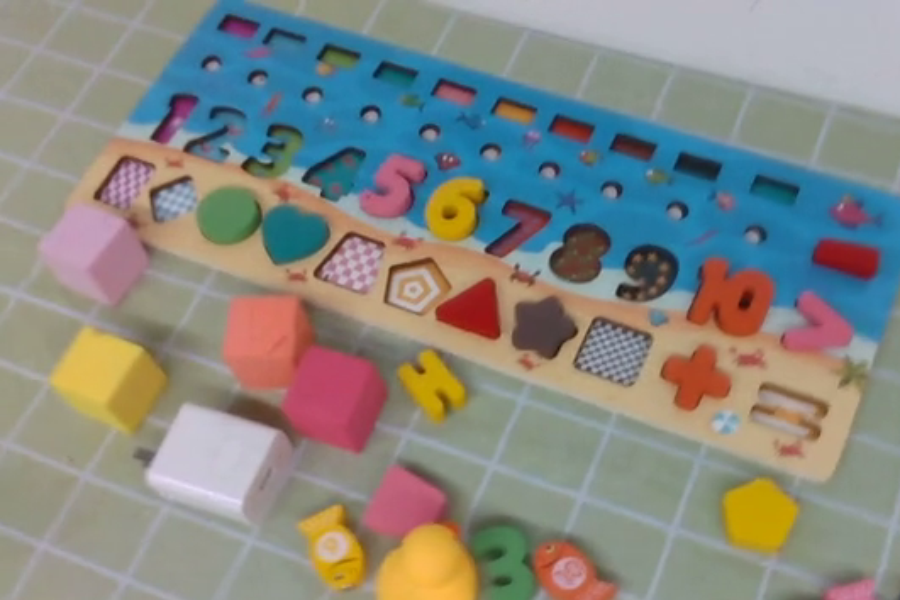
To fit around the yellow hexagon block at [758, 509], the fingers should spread 3.5 cm.
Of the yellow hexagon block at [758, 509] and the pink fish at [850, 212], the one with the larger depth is the pink fish.
